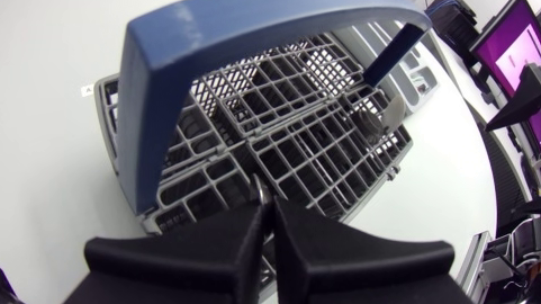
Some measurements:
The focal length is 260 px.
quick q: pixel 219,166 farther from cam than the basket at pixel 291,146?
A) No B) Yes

A

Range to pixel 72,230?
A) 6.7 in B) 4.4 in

A

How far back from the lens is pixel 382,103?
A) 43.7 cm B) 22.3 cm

B

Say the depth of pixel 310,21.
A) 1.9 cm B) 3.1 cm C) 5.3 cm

C

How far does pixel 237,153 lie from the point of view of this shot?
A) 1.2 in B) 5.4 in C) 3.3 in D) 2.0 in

B

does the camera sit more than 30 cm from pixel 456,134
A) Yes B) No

A

